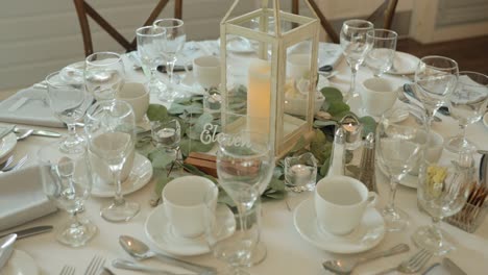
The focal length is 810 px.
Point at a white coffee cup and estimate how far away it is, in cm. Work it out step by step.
Location: (188, 204)
Edges: (184, 236), (191, 176)
Size in pixels = √((191 − 184)² + (236 − 176)²) = 60 px
Real size ≈ 9.4 cm
Depth = focal length × real size / size in pixels = 810 × 9.4 / 60 = 126.9 cm
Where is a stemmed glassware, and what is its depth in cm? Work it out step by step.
Location: (245, 175)
Edges: (242, 132), (253, 264)
Size in pixels = √((253 − 242)² + (264 − 132)²) = 132 px
Real size ≈ 19.8 cm
Depth = focal length × real size / size in pixels = 810 × 19.8 / 132 = 121.5 cm
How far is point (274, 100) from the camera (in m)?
1.370
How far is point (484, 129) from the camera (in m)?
1.561
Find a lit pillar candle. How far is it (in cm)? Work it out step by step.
Location: (259, 96)
Edges: (258, 131), (260, 59)
Size in pixels = √((260 − 258)² + (131 − 59)²) = 72 px
Real size ≈ 12.5 cm
Depth = focal length × real size / size in pixels = 810 × 12.5 / 72 = 140.6 cm
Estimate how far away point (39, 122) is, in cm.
156.4
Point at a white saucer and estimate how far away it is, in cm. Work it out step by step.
Location: (341, 242)
Edges: (294, 223), (383, 236)
Size in pixels = √((383 − 294)² + (236 − 223)²) = 90 px
Real size ≈ 13.7 cm
Depth = focal length × real size / size in pixels = 810 × 13.7 / 90 = 123.3 cm
